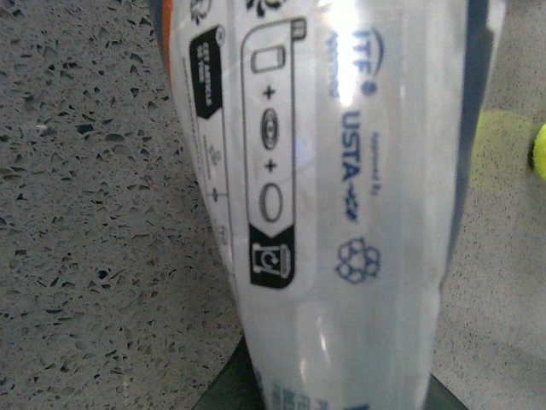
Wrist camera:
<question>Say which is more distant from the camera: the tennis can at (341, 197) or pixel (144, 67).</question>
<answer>pixel (144, 67)</answer>
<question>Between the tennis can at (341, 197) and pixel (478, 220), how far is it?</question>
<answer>21.4 cm</answer>
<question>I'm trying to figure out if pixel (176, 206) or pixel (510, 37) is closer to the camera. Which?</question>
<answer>pixel (176, 206)</answer>
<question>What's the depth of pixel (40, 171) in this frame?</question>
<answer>9.1 cm</answer>
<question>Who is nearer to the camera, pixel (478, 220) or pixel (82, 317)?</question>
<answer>pixel (82, 317)</answer>
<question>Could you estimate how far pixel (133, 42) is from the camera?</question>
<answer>10.0 cm</answer>
